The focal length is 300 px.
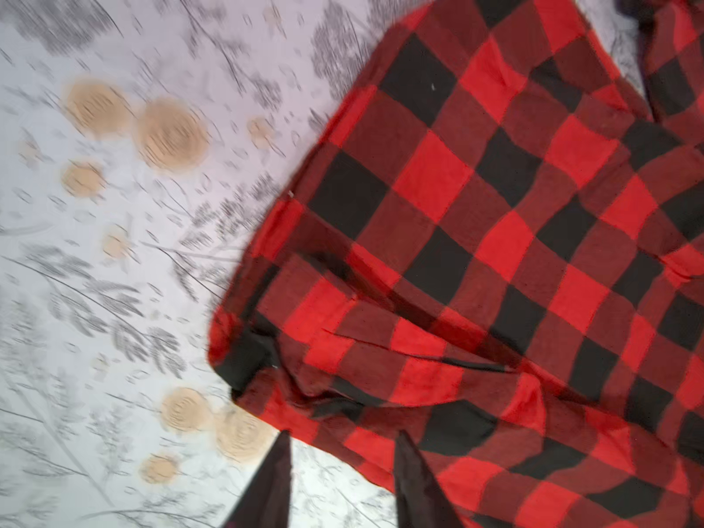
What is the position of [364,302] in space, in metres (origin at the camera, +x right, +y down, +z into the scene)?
(0.007, 0.023, 0.184)

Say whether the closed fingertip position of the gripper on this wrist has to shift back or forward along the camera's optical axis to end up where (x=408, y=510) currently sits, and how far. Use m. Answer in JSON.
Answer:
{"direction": "back", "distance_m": 0.021}

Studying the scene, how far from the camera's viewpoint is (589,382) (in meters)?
0.24

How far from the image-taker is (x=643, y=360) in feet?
0.85

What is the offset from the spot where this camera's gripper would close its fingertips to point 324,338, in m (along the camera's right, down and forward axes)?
(-0.015, -0.010, 0.092)

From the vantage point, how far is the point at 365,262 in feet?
0.67

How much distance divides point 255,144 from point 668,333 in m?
0.38

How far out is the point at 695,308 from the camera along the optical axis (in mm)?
273

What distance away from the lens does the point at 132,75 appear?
176 millimetres

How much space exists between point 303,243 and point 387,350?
85 millimetres

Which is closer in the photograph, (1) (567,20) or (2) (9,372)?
(2) (9,372)

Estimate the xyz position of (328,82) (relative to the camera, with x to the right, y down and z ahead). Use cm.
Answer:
(-1.6, -11.3, 20.0)

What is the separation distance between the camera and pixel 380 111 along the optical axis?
0.660 ft

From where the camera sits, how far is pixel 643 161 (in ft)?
0.82

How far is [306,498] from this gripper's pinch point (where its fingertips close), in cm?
15.5

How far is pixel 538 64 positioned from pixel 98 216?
318 millimetres

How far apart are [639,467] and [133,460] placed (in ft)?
1.22

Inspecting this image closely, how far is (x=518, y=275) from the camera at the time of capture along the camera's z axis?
9.18 inches

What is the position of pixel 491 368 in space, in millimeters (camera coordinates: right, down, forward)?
(96, 68, 204)

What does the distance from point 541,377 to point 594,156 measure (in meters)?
0.17

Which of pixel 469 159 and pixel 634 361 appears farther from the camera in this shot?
pixel 634 361

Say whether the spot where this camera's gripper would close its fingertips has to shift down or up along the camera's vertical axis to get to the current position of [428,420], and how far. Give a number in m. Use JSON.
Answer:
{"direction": "down", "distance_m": 0.044}

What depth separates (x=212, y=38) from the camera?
0.18 meters

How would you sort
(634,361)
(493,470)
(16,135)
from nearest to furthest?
(16,135) → (493,470) → (634,361)

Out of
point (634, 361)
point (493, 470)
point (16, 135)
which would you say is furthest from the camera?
point (634, 361)

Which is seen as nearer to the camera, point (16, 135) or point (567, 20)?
point (16, 135)

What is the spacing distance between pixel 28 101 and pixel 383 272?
0.23 meters
